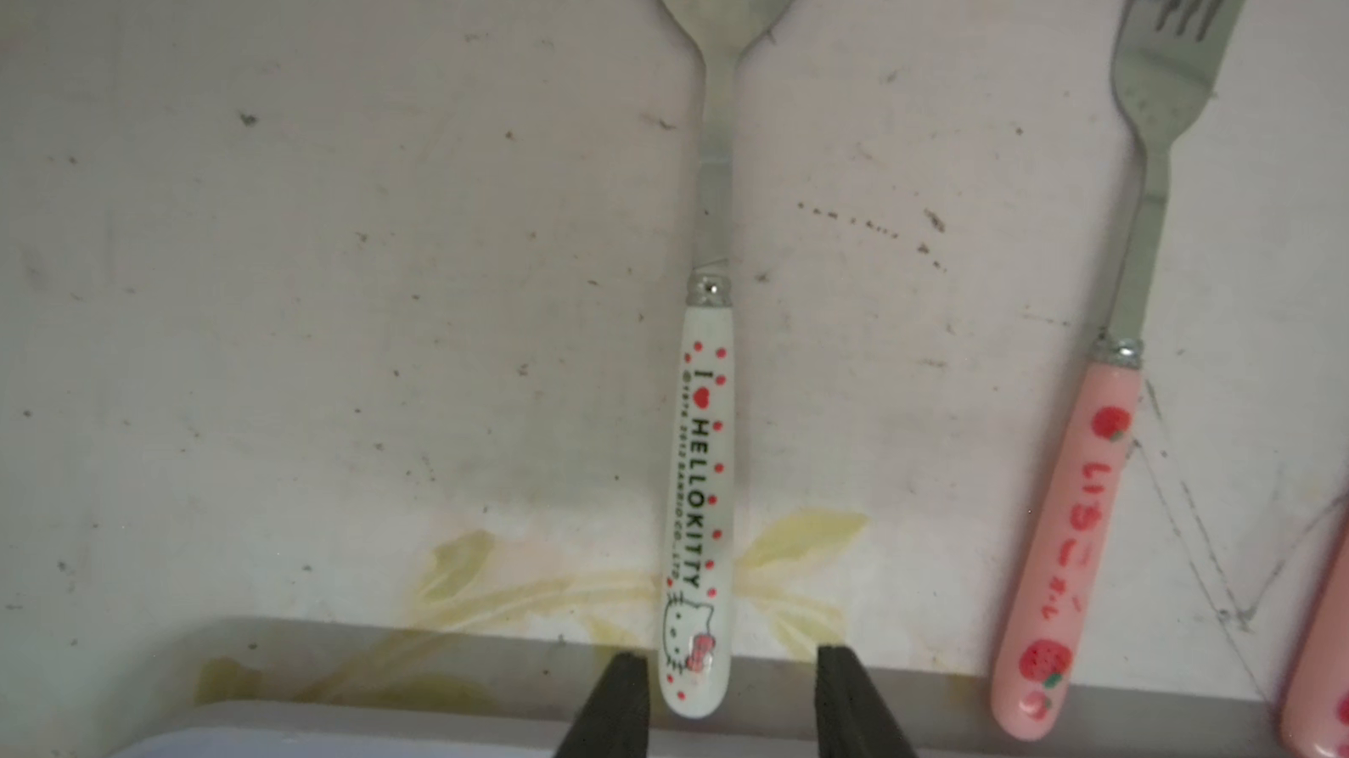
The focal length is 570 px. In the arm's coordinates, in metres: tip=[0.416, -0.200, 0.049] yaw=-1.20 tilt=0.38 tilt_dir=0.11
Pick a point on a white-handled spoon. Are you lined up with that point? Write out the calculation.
White-handled spoon: at (700, 496)
Going straight down, the gripper lands at: (723, 610)
Offset right in the picture ≈ -0.005 m
Offset up in the picture ≈ 0.023 m
Picture right, in the arm's axes = (cos(yaw), sin(yaw)) = (cos(-1.20), sin(-1.20)) = (0.362, -0.932)
Picture up, in the arm's axes = (-sin(yaw), cos(yaw)) = (0.932, 0.362)
Move = offset right × picture right + offset up × picture up = -0.005 × (0.362, -0.932) + 0.023 × (0.932, 0.362) = (0.020, 0.013) m
Goal = tip + move = (0.416, -0.200) + (0.020, 0.013) = (0.436, -0.187) m
Length of the move = √(0.020² + 0.013²) = 0.024 m
Lined up (within 0.02 m)? 0.024 ≥ 0.02, so no
